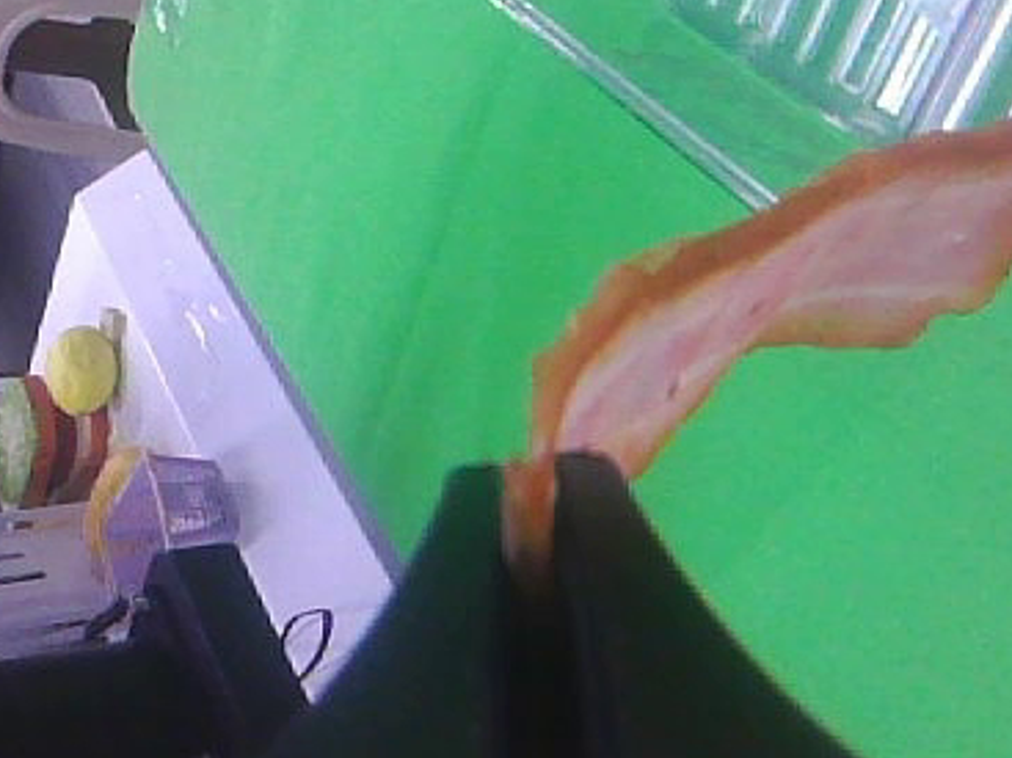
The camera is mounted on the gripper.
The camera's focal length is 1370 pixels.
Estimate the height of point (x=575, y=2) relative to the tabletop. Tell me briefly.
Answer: Its height is 30 mm.
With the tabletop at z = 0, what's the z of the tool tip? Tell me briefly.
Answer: I'd estimate 168 mm.
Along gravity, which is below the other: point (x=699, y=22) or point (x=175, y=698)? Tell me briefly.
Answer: Point (x=699, y=22) is lower.
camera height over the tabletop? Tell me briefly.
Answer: It's 241 mm up.
